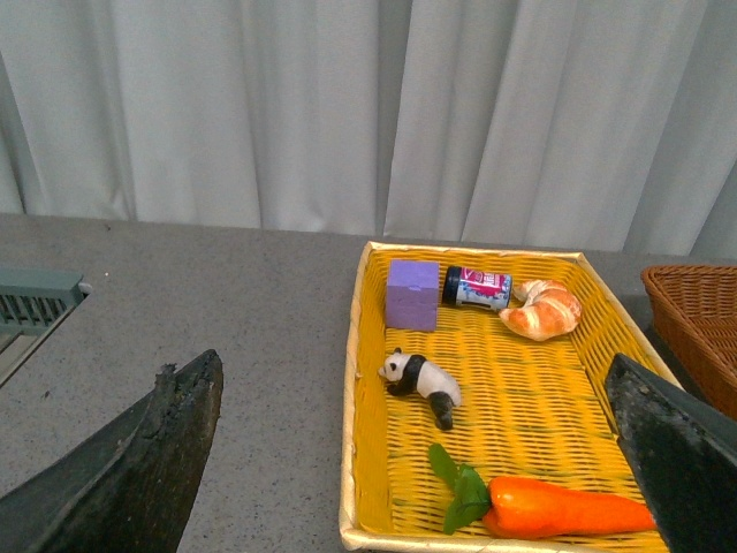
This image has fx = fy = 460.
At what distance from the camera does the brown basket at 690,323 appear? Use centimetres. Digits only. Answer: 48.1
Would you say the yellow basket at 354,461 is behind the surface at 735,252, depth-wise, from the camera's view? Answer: No
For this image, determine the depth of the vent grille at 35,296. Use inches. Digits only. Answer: 23.1
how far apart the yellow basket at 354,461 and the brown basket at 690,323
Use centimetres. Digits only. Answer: 39.5
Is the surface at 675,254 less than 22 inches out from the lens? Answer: No
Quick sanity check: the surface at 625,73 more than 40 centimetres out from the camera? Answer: Yes
